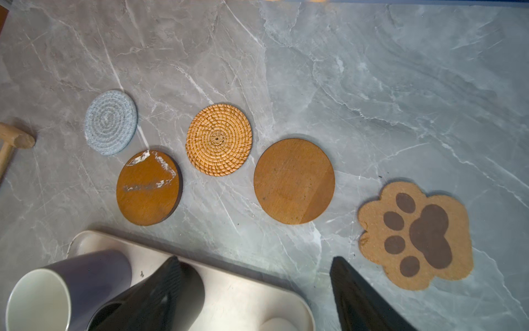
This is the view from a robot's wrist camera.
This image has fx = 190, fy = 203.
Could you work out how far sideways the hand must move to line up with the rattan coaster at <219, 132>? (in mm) Left: 64 millimetres.
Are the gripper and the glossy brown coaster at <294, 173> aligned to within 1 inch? No.
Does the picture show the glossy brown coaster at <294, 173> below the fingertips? No.
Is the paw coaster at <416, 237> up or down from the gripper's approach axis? Down.
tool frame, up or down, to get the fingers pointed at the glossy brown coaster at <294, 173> Down.
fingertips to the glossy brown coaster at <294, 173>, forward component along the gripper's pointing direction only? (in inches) ~6.3 inches.
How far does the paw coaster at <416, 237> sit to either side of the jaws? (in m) Right: 0.191 metres.
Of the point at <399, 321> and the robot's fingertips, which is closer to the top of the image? The robot's fingertips.
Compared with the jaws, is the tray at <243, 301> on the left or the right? Left.
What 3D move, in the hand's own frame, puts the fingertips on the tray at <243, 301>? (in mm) Left: 22 millimetres; down: 182 millimetres; forward: 83 millimetres.
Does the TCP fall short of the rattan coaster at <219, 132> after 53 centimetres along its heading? No.
